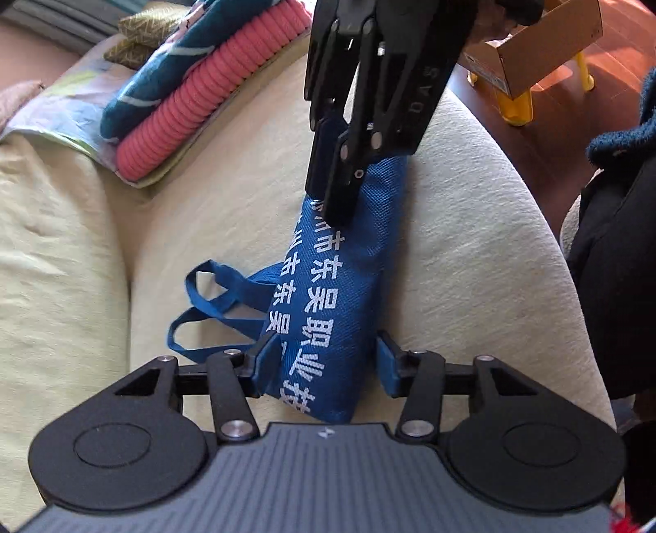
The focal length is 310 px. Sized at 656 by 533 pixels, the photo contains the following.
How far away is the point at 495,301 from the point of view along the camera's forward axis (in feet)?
0.421

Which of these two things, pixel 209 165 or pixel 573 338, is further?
pixel 209 165

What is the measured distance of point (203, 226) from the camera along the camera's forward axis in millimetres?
325

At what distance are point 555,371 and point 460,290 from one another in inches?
2.49

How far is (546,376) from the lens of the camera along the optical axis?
0.103 m

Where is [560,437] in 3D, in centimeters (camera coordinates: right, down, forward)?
(5.1, 3.8, 4.6)

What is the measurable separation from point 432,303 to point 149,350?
349 mm

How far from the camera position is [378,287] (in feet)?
0.490

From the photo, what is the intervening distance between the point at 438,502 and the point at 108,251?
2.060ft

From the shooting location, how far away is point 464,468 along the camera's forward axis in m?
0.044

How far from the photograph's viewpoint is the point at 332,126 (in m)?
0.162

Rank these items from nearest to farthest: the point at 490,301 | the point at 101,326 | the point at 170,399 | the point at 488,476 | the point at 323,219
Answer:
the point at 488,476 < the point at 170,399 < the point at 490,301 < the point at 323,219 < the point at 101,326

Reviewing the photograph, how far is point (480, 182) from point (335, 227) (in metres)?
0.087

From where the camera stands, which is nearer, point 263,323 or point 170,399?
point 170,399

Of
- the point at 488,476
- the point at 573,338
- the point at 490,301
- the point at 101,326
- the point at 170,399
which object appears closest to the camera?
the point at 488,476

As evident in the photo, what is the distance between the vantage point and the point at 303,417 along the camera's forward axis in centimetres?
16.6

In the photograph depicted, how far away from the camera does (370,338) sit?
144mm

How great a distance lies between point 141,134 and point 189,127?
108 millimetres

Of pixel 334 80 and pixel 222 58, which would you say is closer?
pixel 334 80

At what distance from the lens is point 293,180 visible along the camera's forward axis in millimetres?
249

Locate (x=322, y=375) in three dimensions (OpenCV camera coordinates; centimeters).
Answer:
(-0.6, 5.1, 13.8)

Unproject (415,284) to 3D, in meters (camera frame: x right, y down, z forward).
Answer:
(0.043, 0.008, 0.156)

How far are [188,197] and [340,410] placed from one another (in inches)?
14.81
